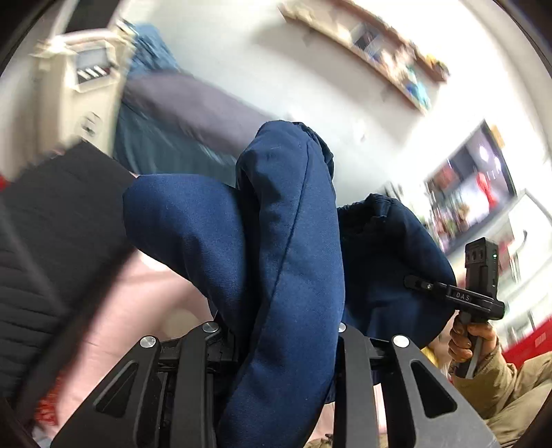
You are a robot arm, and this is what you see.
I need the actual distance from pixel (188,157) to pixel (365,138), not the on-screen one. (Unit: m) No need to be exact. Leave out the unit.
1.3
I need the actual distance from pixel (274,244) to pixel (317,91), not the on-screen one. (Unit: m) No need to be exact. Leave out the unit.
1.6
I need the actual distance from pixel (371,82) to pixel (280,82), not the on-screen one. (Unit: m) No need to be exact. Leave out the unit.
0.7
what depth is pixel (371,82) at
(Unit: m) No need to be exact. Leave out the unit.
1.2
What depth would a depth sensor at the camera report for pixel (280,82) (m)? No need to be exact. Leave out the unit.
1.3
